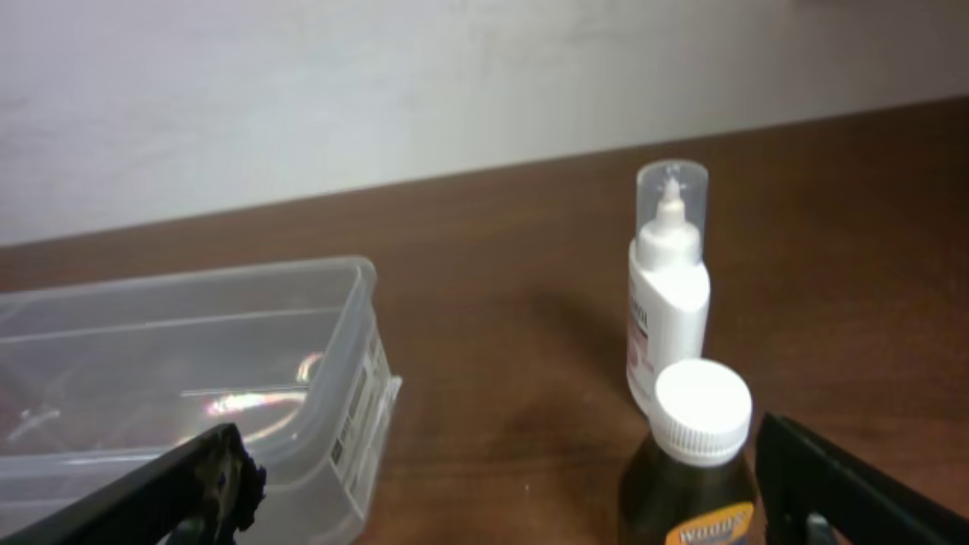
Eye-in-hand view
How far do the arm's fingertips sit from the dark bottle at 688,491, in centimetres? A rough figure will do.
10
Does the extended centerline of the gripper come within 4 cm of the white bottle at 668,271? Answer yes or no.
no
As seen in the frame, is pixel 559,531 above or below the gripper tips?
below
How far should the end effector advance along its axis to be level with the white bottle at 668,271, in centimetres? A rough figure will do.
13
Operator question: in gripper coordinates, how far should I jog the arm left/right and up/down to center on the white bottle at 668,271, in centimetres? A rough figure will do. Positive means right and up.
[8, -2]
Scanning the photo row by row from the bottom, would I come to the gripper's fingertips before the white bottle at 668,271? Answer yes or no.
yes
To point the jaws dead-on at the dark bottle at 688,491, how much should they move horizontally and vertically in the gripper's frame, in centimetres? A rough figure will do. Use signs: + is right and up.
[7, -6]
